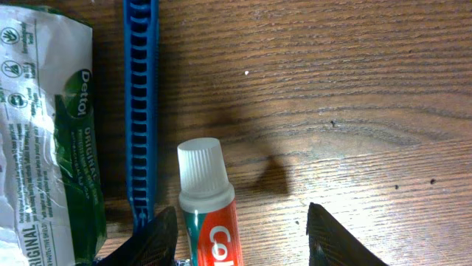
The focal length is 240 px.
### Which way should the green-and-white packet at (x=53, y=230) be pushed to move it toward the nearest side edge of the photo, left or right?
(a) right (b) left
b

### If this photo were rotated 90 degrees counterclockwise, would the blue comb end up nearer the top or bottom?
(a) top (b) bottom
b

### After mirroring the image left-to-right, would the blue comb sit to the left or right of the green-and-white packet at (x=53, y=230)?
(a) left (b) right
a

